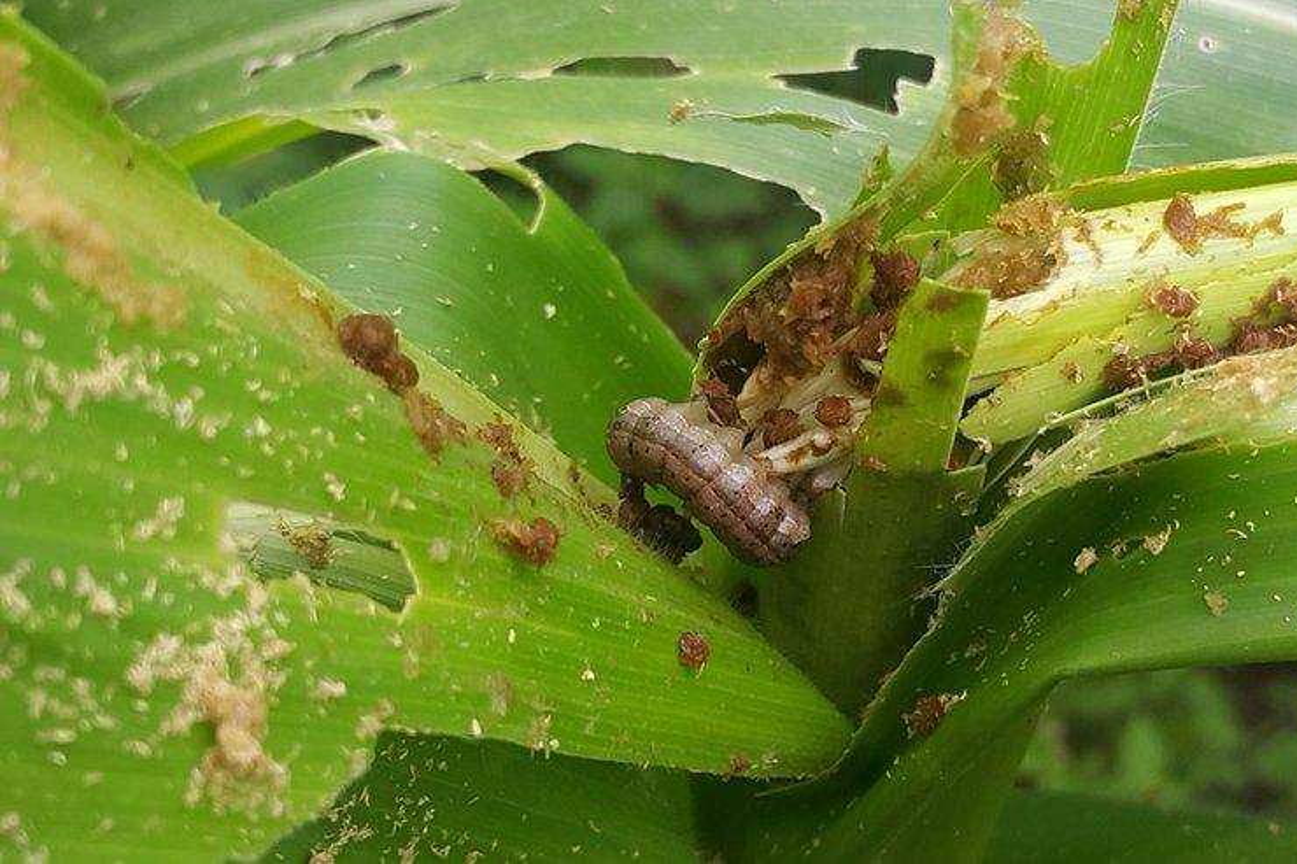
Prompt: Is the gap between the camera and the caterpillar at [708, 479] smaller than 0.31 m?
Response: yes

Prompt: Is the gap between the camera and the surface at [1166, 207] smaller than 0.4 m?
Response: yes

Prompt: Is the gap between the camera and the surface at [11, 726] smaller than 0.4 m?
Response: yes

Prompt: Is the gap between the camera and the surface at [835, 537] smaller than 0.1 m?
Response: no

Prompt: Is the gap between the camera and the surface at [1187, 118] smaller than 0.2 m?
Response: no

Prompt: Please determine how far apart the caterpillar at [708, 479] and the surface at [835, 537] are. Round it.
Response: 2 cm

